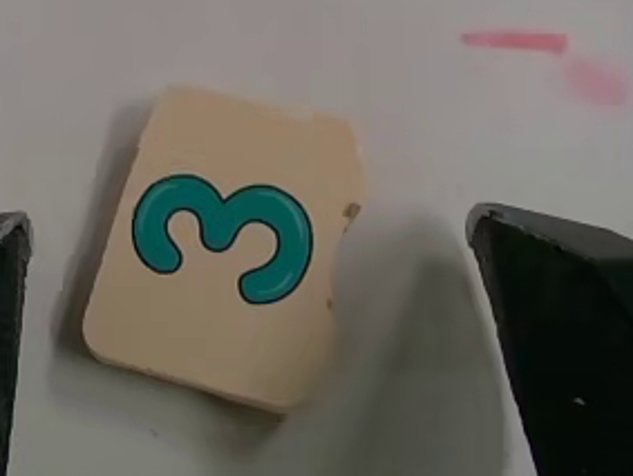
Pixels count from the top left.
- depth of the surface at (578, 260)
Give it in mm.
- 81 millimetres or so.
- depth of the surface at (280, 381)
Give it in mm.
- 100 millimetres or so.
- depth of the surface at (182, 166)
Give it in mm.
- 105 millimetres or so.
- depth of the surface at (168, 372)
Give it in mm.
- 98 millimetres or so.
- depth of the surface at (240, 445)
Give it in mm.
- 100 millimetres or so.
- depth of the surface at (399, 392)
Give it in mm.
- 105 millimetres or so.
